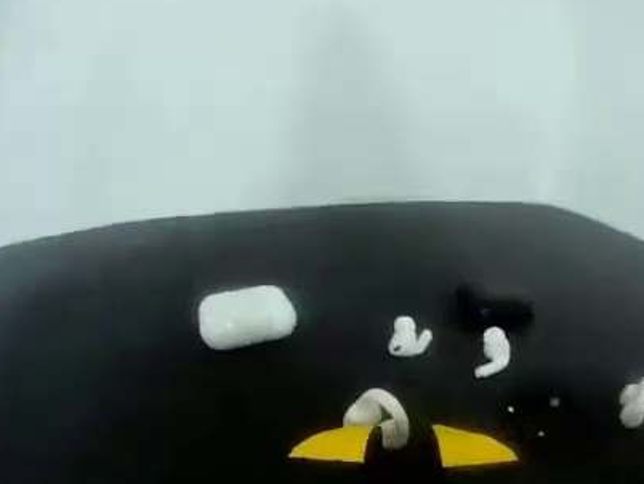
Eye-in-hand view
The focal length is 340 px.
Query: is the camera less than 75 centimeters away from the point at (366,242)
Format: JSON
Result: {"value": true}
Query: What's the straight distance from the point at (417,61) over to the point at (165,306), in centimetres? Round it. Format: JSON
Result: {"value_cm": 49}
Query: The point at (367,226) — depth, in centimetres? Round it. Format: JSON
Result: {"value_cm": 42}
